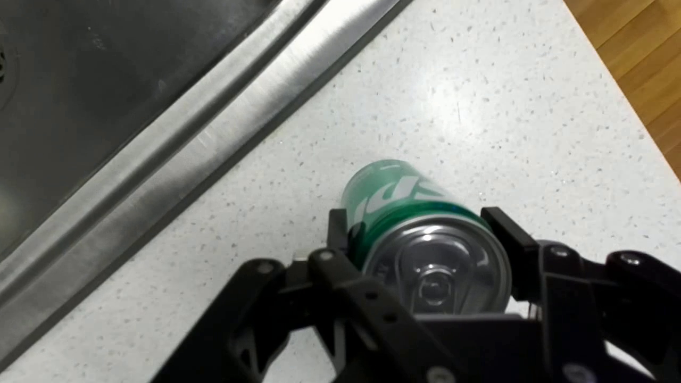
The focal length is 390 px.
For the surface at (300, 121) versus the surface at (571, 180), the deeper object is the surface at (571, 180).
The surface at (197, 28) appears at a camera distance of 34 centimeters.
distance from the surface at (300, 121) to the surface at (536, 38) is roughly 17 centimeters
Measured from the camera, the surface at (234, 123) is 23 centimeters away.
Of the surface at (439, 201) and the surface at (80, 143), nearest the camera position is the surface at (439, 201).
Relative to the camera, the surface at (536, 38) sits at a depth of 26 centimeters.
